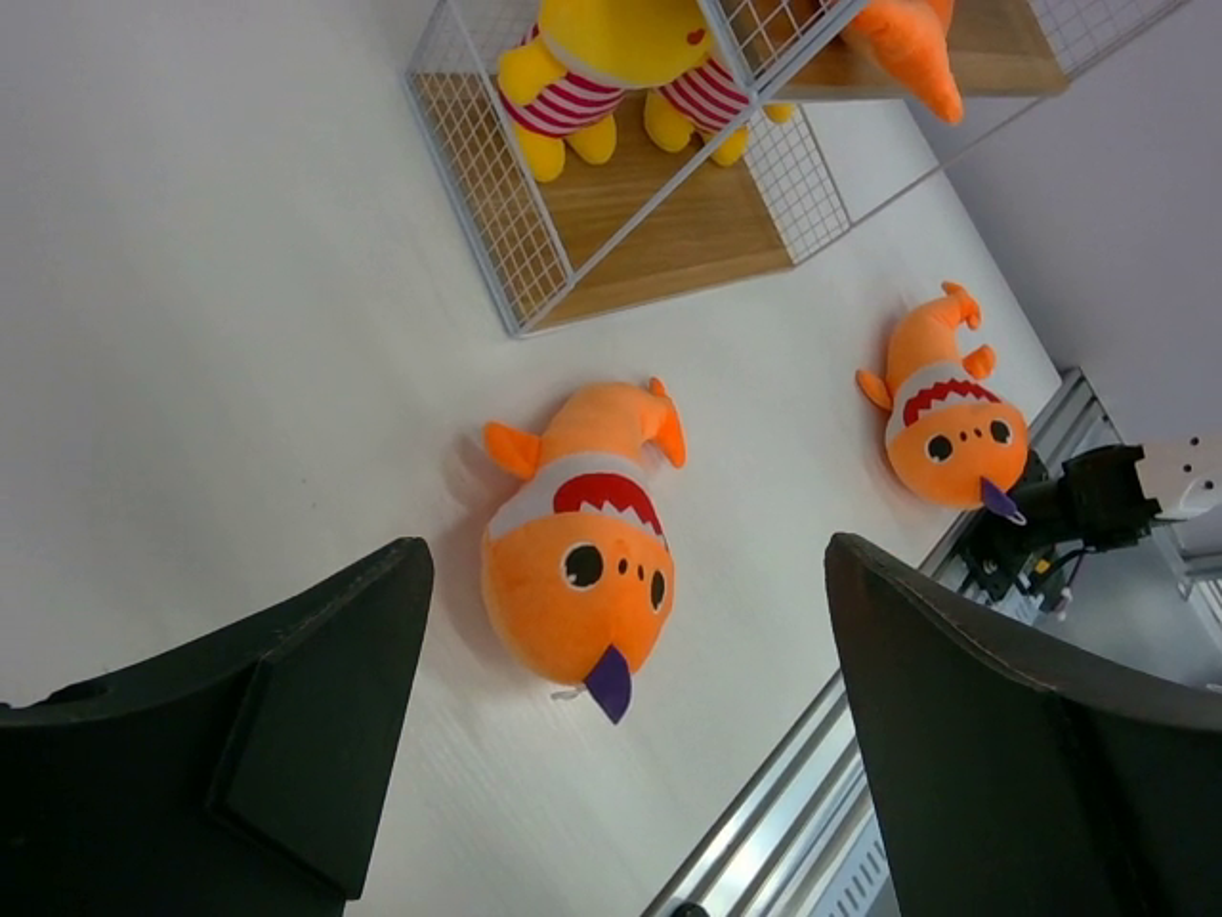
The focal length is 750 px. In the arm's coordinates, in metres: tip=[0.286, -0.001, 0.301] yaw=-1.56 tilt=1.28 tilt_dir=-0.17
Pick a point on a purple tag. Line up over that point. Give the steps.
Purple tag: pixel (608, 682)
Going straight down, the gripper lands at: (346, 669)
Offset right in the image ≈ 0.113 m
Offset up in the image ≈ -0.006 m
Image right, in the arm's axes = (cos(yaw), sin(yaw)) = (cos(-1.56), sin(-1.56)) = (0.011, -1.000)
Image up, in the arm's axes = (-sin(yaw), cos(yaw)) = (1.000, 0.011)
Move = offset right · image right + offset up · image up = 0.113 · (0.011, -1.000) + (-0.006) · (1.000, 0.011) = (-0.005, -0.113) m
Target = tip + move = (0.286, -0.001) + (-0.005, -0.113) = (0.281, -0.114) m
Length of the move = √((-0.005)² + (-0.113)²) = 0.113 m
Lined up before the move (within 0.02 m)? 0.113 ≥ 0.02, so no
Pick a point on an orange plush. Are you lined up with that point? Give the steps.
Orange plush: pixel (898, 33)
Going straight down, the gripper lands at: (346, 669)
Offset right in the image ≈ 0.114 m
Offset up in the image ≈ 0.210 m
Image right, in the arm's axes = (cos(yaw), sin(yaw)) = (cos(-1.56), sin(-1.56)) = (0.011, -1.000)
Image up, in the arm's axes = (-sin(yaw), cos(yaw)) = (1.000, 0.011)
Move = offset right · image right + offset up · image up = 0.114 · (0.011, -1.000) + 0.210 · (1.000, 0.011) = (0.211, -0.112) m
Target = tip + move = (0.286, -0.001) + (0.211, -0.112) = (0.497, -0.113) m
Length of the move = √(0.211² + (-0.112)²) = 0.239 m
Lined up (within 0.02 m)? 0.239 ≥ 0.02, so no
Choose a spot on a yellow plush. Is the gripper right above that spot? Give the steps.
Yellow plush: pixel (587, 52)
Going straight down, the gripper lands at: (346, 669)
Offset right in the image ≈ 0.065 m
Offset up in the image ≈ 0.332 m
Image right, in the arm's axes = (cos(yaw), sin(yaw)) = (cos(-1.56), sin(-1.56)) = (0.011, -1.000)
Image up, in the arm's axes = (-sin(yaw), cos(yaw)) = (1.000, 0.011)
Move = offset right · image right + offset up · image up = 0.065 · (0.011, -1.000) + 0.332 · (1.000, 0.011) = (0.333, -0.061) m
Target = tip + move = (0.286, -0.001) + (0.333, -0.061) = (0.619, -0.062) m
Length of the move = √(0.333² + (-0.061)²) = 0.339 m
Lined up (within 0.02 m)? 0.339 ≥ 0.02, so no
